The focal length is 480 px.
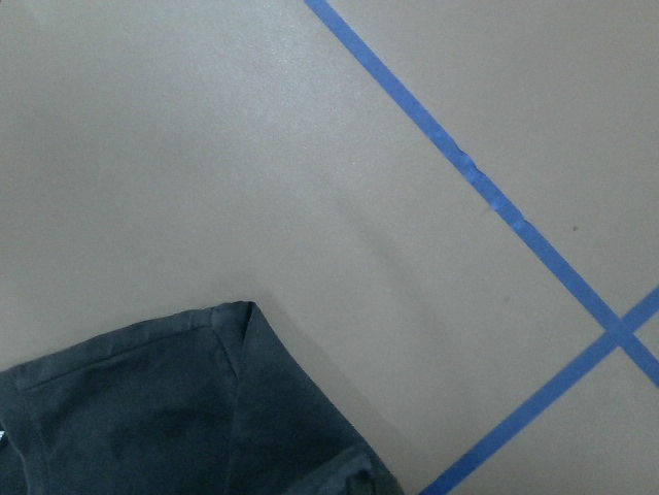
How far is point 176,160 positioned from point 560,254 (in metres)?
0.230

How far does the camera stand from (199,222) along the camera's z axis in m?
0.285

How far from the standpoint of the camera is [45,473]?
0.277 metres

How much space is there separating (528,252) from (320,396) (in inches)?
5.53

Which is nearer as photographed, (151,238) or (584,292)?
(584,292)

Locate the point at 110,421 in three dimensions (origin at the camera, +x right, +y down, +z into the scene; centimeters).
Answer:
(-12.8, 10.2, 27.7)

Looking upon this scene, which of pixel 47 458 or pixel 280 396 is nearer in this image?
pixel 280 396

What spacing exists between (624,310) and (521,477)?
107 millimetres

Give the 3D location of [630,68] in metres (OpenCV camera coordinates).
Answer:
(0.171, -0.101, 0.271)

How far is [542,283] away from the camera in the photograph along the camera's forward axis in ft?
0.870

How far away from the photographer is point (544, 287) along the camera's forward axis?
265mm

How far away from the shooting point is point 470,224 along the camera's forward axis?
27.1 cm

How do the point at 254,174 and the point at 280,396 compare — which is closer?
the point at 280,396

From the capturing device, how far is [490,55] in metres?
0.278

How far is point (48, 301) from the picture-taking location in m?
0.288

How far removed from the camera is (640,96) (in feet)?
0.882

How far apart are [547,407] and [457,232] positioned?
0.107 meters

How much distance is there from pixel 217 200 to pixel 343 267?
85 mm

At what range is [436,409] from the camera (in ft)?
0.867

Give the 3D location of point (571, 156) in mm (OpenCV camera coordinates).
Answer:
(136, -51, 269)

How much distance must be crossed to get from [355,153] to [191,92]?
10.9 centimetres
